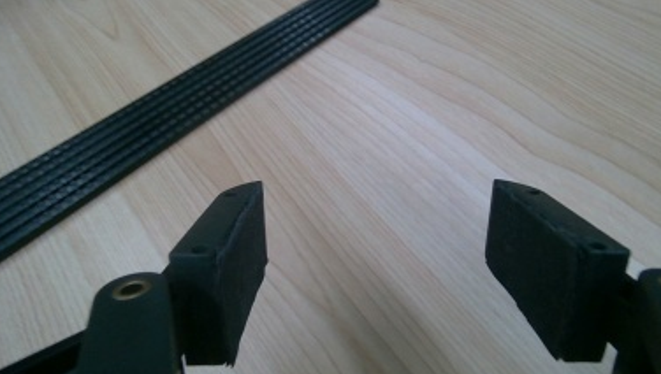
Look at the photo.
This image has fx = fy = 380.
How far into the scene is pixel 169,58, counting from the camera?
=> 20.6 centimeters
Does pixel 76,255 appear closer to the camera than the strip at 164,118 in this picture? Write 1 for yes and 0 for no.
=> 1
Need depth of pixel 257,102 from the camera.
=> 18.7 centimeters
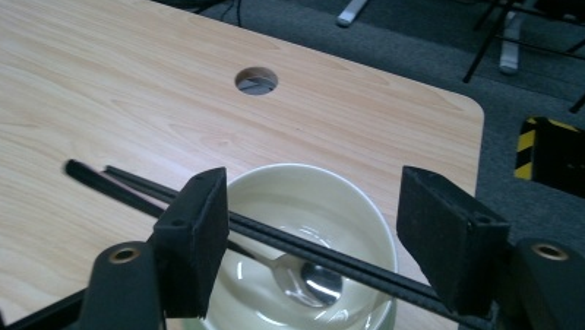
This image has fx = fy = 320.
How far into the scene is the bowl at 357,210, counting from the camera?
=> 21.2 centimeters
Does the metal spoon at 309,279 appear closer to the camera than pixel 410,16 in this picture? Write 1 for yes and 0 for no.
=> 1
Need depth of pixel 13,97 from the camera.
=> 33.1 centimeters
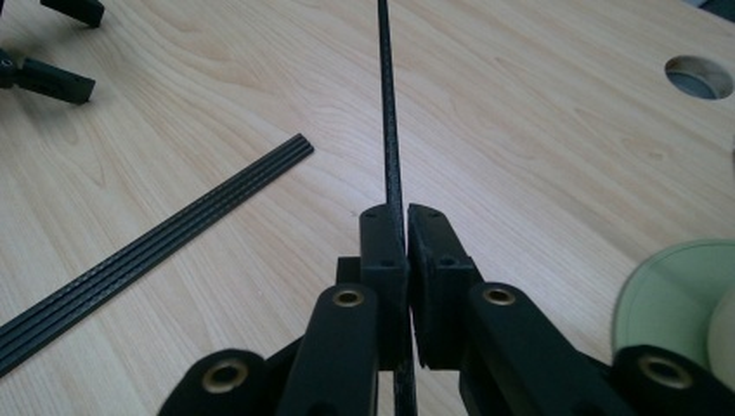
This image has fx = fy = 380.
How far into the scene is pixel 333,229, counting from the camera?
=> 23.5 centimeters
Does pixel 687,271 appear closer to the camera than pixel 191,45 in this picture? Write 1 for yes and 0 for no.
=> 1
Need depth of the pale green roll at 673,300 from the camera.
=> 20.8 centimeters
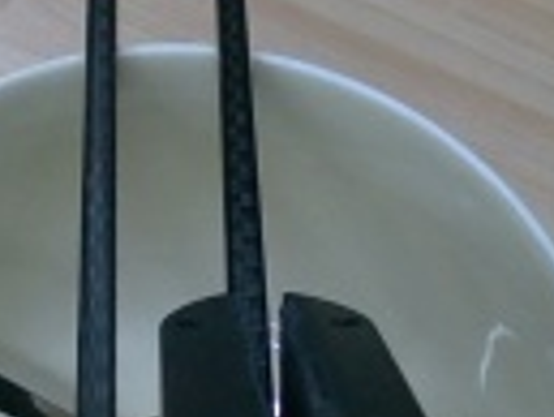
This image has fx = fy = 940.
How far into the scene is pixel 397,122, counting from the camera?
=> 15.2 centimeters
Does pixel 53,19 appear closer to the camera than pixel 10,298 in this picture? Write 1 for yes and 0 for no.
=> 0
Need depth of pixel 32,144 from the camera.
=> 15.3 centimeters
